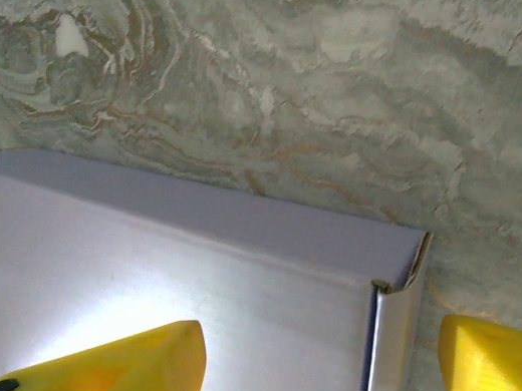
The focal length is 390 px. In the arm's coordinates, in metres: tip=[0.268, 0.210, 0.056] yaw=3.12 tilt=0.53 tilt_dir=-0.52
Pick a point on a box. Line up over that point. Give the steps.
Box: pixel (303, 294)
Where the gripper would land: (324, 334)
Error right in the image ≈ -0.006 m
Error up in the image ≈ 0.010 m
Image right, in the arm's axes = (cos(yaw), sin(yaw)) = (cos(3.12), sin(3.12)) = (-1.000, 0.022)
Image up, in the arm's axes = (-sin(yaw), cos(yaw)) = (-0.022, -1.000)
Move = error right · image right + error up · image up = -0.006 · (-1.000, 0.022) + 0.010 · (-0.022, -1.000) = (0.006, -0.010) m
Goal = tip + move = (0.268, 0.210) + (0.006, -0.010) = (0.274, 0.200) m
Length of the move = √(0.006² + (-0.010)²) = 0.012 m
Already lined up (within 0.02 m)? 0.012 < 0.02, so yes
